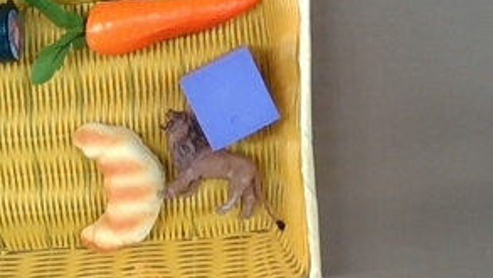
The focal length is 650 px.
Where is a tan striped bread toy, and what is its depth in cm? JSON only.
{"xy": [133, 179], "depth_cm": 54.4}
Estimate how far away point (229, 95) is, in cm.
50.6
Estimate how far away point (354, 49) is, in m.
0.559
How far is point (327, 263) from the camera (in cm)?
60.5
